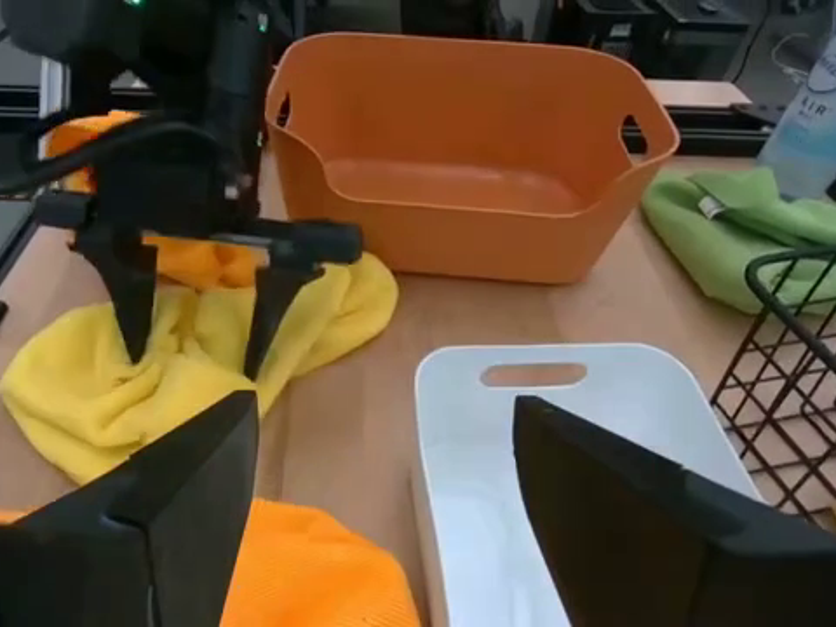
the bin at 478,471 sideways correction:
2.7 in right
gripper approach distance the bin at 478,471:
6.7 in
